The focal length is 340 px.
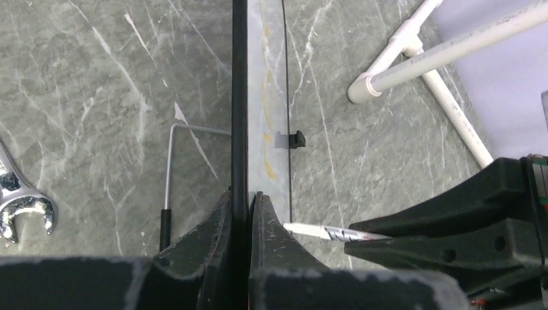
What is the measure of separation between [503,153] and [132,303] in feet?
2.98

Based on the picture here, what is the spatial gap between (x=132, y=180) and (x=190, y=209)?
0.07m

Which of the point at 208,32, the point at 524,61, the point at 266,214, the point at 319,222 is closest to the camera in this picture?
the point at 266,214

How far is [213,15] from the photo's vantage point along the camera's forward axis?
429mm

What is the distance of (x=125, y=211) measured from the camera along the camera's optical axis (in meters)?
0.33

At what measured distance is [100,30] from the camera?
34.9 centimetres

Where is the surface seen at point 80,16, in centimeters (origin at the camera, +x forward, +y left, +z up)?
(34.2, 20.1, 14.3)

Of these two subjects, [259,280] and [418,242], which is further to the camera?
[418,242]

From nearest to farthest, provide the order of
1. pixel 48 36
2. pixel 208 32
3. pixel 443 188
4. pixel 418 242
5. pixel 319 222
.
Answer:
pixel 418 242 < pixel 48 36 < pixel 208 32 < pixel 319 222 < pixel 443 188

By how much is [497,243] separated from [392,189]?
0.38m

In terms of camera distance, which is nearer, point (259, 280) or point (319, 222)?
point (259, 280)

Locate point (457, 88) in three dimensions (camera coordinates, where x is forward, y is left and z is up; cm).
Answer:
(71.6, -38.2, 13.9)

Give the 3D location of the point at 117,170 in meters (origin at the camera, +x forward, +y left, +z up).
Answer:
(0.331, 0.158, -0.016)

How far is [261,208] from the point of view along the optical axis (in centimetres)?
12.2

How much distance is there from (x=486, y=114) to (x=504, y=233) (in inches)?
27.31

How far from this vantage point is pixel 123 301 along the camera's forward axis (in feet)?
0.11

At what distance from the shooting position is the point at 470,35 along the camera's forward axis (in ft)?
1.22

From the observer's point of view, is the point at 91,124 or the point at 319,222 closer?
the point at 91,124

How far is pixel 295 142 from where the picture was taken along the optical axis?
0.43 m

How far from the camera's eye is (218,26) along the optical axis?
429 millimetres

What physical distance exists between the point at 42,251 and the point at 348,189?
1.237 feet

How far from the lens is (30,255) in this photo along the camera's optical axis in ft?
0.92

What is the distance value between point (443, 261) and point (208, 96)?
0.990ft
